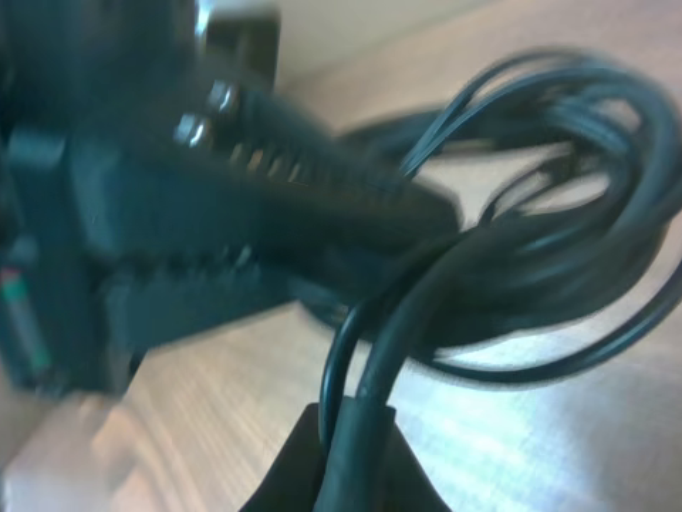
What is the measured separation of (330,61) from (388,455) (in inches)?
30.82

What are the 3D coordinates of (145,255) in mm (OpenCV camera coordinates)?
(-37, 0, 88)

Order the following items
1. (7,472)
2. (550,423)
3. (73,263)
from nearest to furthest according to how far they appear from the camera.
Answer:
(73,263), (550,423), (7,472)

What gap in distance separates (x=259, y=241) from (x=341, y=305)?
0.023 meters

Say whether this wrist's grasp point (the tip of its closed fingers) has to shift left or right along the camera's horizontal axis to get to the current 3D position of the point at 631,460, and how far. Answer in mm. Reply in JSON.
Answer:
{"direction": "right", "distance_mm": 124}

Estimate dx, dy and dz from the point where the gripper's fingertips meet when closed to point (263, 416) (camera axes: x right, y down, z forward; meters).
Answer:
(-0.063, 0.092, 0.271)

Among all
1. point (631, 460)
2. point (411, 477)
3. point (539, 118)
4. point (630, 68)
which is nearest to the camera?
point (411, 477)

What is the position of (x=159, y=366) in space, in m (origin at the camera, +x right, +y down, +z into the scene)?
(-0.209, 0.127, 0.536)

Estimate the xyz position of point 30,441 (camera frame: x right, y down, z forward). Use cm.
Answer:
(-44.2, 26.4, 66.0)

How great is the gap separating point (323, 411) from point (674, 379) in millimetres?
193

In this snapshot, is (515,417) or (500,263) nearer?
(500,263)

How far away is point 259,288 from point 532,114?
9.2cm

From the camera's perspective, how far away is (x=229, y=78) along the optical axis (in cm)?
11.1

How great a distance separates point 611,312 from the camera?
0.775 ft

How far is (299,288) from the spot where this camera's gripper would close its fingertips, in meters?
0.030

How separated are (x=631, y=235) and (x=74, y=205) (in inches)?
4.43

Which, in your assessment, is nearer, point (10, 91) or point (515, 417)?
point (10, 91)

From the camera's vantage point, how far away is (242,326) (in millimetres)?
467

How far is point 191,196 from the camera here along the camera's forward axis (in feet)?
0.266

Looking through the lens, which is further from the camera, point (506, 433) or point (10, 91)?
point (506, 433)

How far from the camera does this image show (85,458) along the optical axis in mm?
520

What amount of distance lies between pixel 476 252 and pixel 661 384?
16.6 cm

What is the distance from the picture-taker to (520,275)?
0.332 ft

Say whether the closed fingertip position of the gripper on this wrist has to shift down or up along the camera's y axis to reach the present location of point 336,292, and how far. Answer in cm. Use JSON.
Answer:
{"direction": "up", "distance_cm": 2.7}

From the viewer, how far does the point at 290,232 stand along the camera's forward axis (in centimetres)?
9.1

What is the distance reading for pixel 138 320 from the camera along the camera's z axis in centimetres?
9.6

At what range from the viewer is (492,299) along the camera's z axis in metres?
0.102
